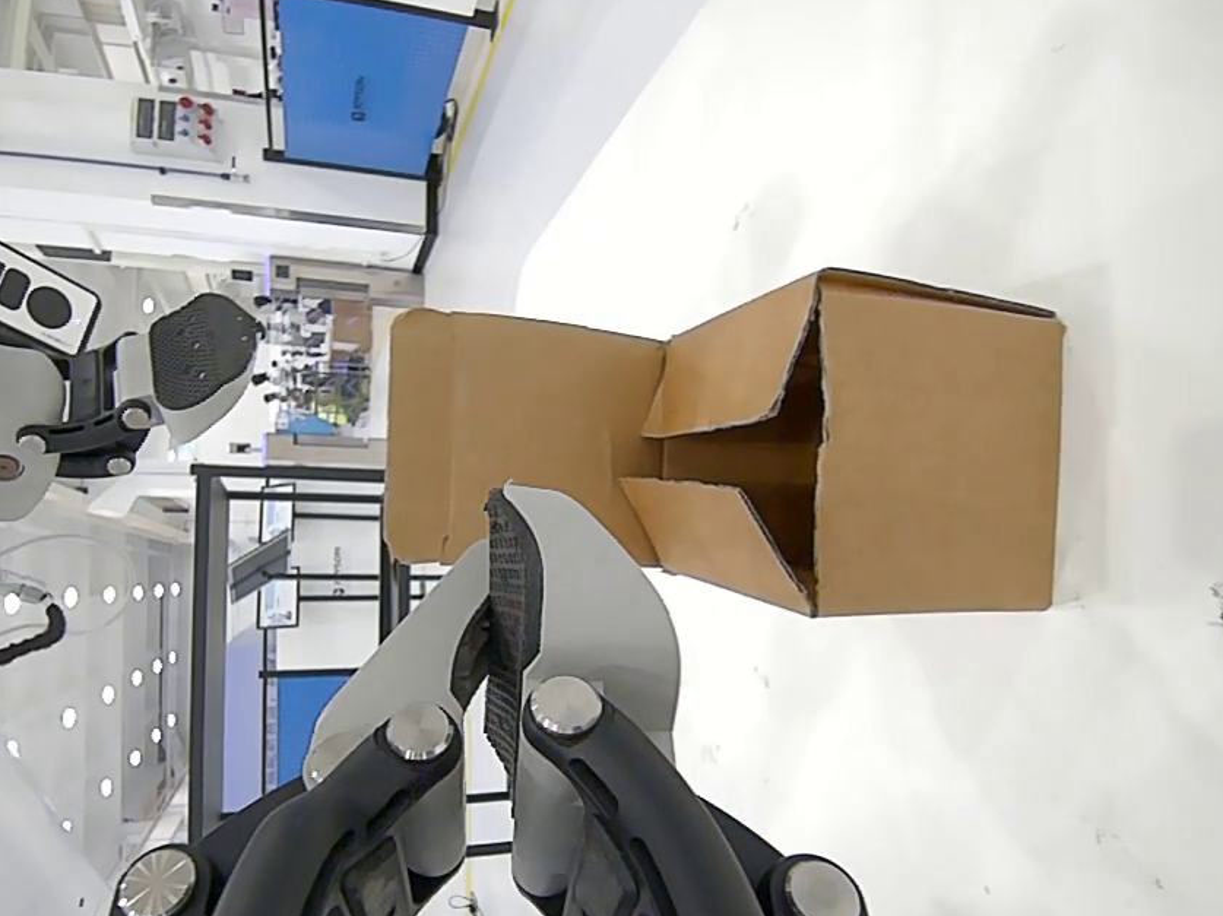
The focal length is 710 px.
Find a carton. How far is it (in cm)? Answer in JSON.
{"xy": [848, 441], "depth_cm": 17.1}
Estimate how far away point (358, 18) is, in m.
3.30
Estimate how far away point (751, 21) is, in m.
0.32
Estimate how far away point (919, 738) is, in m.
0.23
